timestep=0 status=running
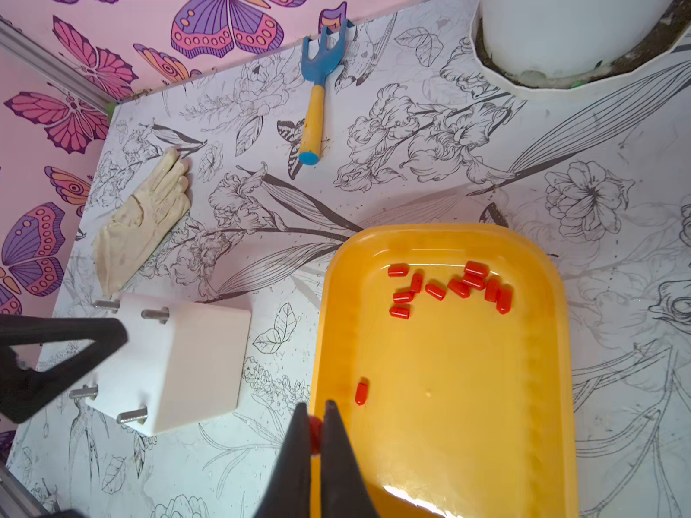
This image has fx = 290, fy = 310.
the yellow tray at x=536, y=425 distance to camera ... 23 cm
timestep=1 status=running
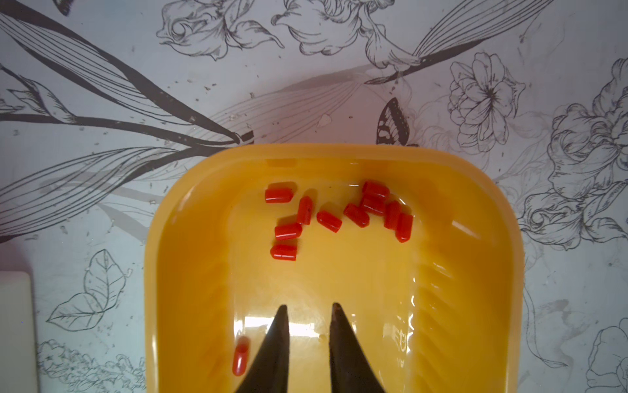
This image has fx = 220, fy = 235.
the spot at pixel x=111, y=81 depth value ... 15 cm
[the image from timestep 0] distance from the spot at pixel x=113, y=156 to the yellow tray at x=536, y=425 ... 77 cm
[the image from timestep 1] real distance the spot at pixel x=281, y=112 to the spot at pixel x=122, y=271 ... 16 cm
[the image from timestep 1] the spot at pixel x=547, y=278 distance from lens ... 17 cm
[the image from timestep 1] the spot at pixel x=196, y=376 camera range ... 13 cm
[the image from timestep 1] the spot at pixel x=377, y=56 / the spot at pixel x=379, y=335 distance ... 19 cm
